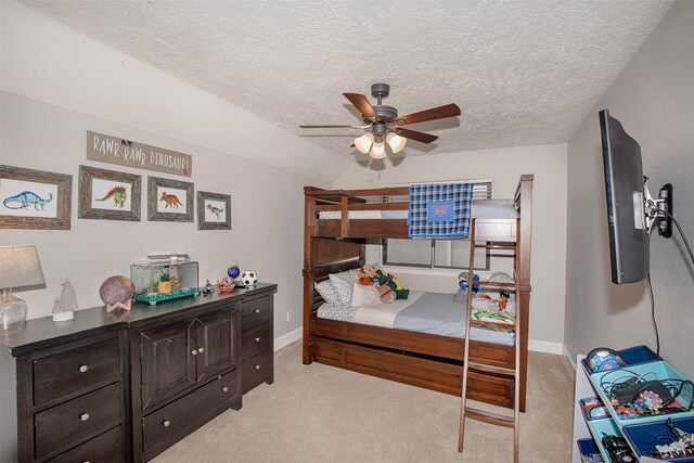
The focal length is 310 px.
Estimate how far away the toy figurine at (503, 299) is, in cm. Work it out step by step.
Endpoints: (506, 289), (500, 311)
Actual span ~ 21.3 cm
Span in the image = sqrt((506 - 500)**2 + (311 - 289)**2) = 23 px
Distance from the camera = focal length * actual span / span in the image = 310 * 21.3 / 23 = 287.1 cm
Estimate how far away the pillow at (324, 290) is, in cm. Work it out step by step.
Endpoints: (322, 280), (332, 304)
Actual span ~ 29.6 cm
Span in the image = sqrt((332 - 322)**2 + (304 - 280)**2) = 26 px
Distance from the camera = focal length * actual span / span in the image = 310 * 29.6 / 26 = 352.9 cm
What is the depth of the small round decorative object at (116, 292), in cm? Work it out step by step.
Endpoints: (99, 290), (134, 290)
Actual span ~ 23.6 cm
Span in the image = 134 - 99 = 35 px
Distance from the camera = focal length * actual span / span in the image = 310 * 23.6 / 35 = 209.0 cm
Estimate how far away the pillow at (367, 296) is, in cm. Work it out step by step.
Endpoints: (351, 298), (380, 299)
Actual span ~ 32.6 cm
Span in the image = sqrt((380 - 351)**2 + (299 - 298)**2) = 29 px
Distance from the camera = focal length * actual span / span in the image = 310 * 32.6 / 29 = 348.5 cm
